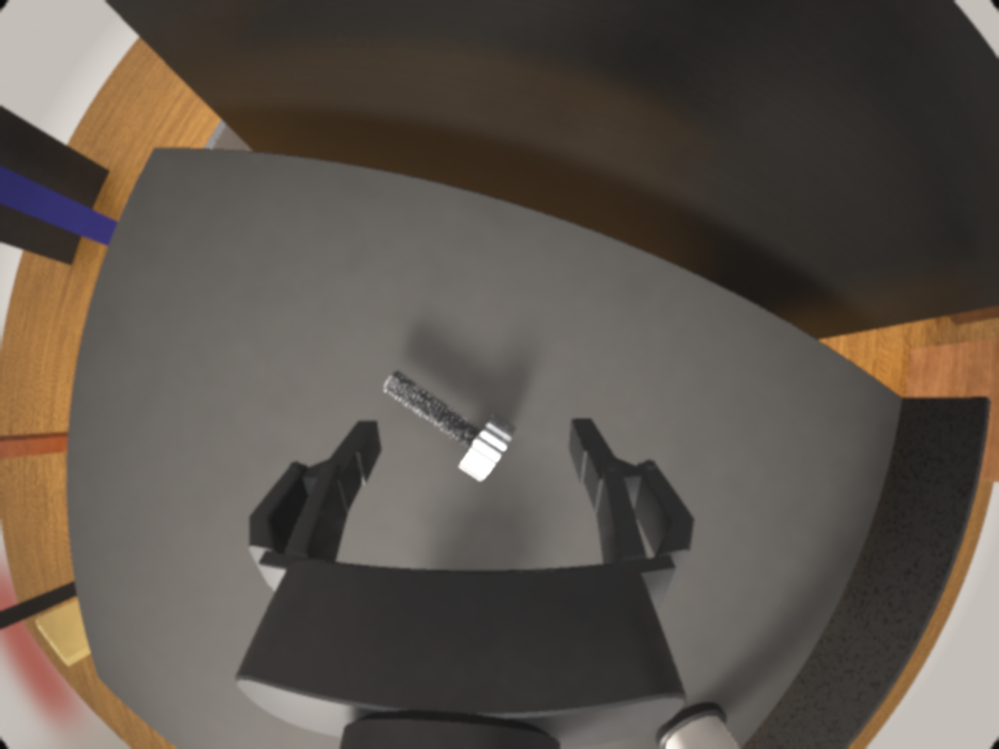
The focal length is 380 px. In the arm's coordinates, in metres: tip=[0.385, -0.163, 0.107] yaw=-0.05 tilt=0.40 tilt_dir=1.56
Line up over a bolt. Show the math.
Bolt: pixel (453, 425)
Going straight down, the gripper lands at: (485, 417)
Offset right in the picture ≈ -0.022 m
Offset up in the picture ≈ -0.003 m
Picture right, in the arm's axes = (cos(yaw), sin(yaw)) = (cos(-0.05), sin(-0.05)) = (0.999, -0.050)
Picture up, in the arm's axes = (-sin(yaw), cos(yaw)) = (0.050, 0.999)
Move = offset right × picture right + offset up × picture up = -0.022 × (0.999, -0.050) + (-0.003) × (0.050, 0.999) = (-0.022, -0.002) m
Target = tip + move = (0.385, -0.163) + (-0.022, -0.002) = (0.363, -0.165) m
Distance to move = √((-0.022)² + (-0.002)²) = 0.022 m
Lined up already (within 0.02 m)? 0.022 ≥ 0.02, so no
